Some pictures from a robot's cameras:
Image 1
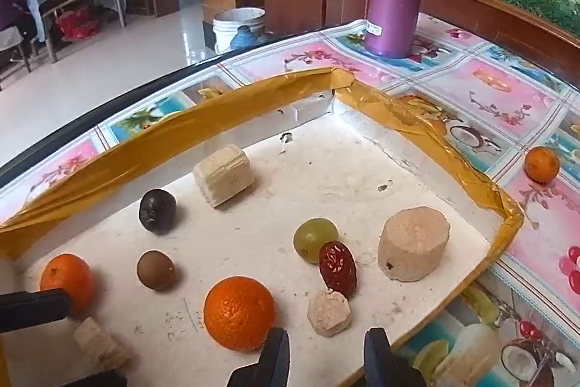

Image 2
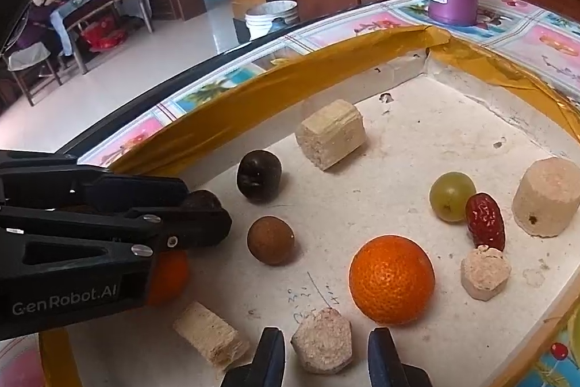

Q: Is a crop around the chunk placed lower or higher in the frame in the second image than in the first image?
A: Higher.
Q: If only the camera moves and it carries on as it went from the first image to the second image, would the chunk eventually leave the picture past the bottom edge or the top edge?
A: The top edge.
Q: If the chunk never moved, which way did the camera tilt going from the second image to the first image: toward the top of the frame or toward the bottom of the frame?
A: Toward the top of the frame.
